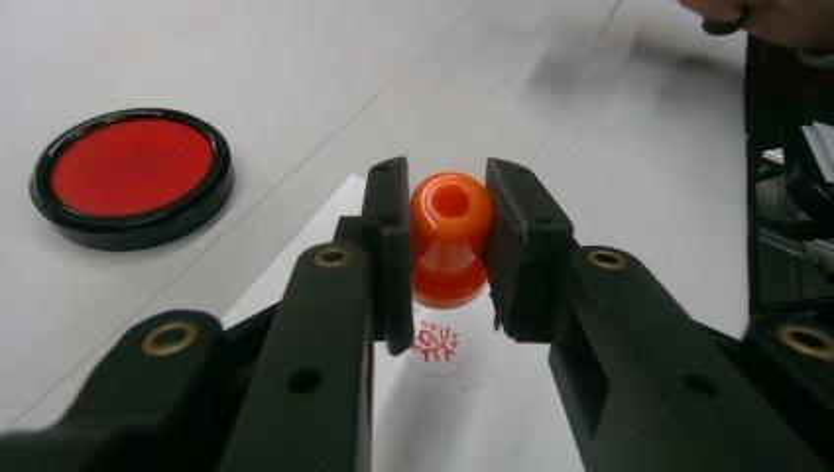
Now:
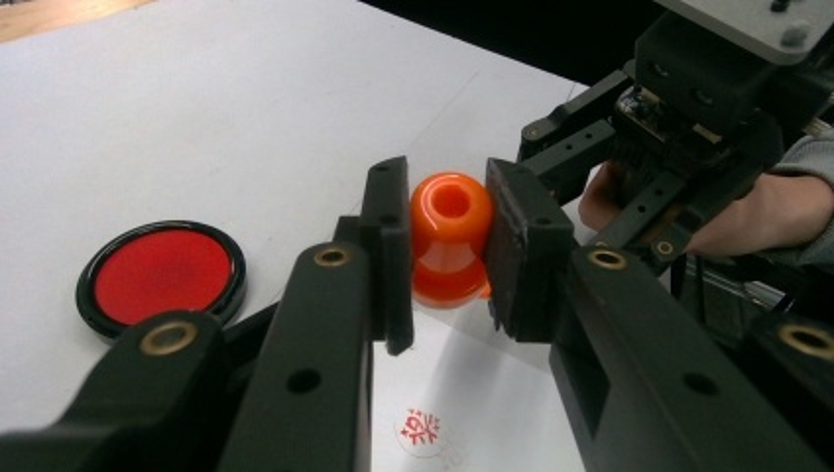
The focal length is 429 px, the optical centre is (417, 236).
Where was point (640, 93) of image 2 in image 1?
moved
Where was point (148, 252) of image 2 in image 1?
[117, 141]
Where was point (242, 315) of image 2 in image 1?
[226, 214]
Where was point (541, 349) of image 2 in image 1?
hidden
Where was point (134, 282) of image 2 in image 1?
[98, 170]
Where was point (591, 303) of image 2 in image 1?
on the gripper
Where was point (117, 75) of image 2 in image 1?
out of view
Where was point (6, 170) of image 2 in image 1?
out of view
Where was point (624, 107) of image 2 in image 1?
moved
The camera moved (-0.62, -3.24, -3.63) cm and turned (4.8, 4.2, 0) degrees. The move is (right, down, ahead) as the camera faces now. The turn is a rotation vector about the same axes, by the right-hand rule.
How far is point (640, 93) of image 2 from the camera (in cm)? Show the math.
In image 1: it moved, so can't triangulate
Depth ≈ 18.1 cm
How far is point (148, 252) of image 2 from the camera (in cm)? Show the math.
In image 1: (117, 141)
Lens distortion: small
With the camera's turn undone = (117, 141) rotated by (-4.8, -4.2, 0) degrees = (73, 174)
Shift in y = 174 - 252 = -78 px
Pixels from centre = 174 - 236 = -62 px
Depth = (focal length × move down - pixels from centre × move ahead) / shift = (429 × (-3.24) - (-62) × (-3.63)) / (-78) = (-1389.96 - 225.06) / (-78) = -1615.02 / (-78) = 20.7 cm
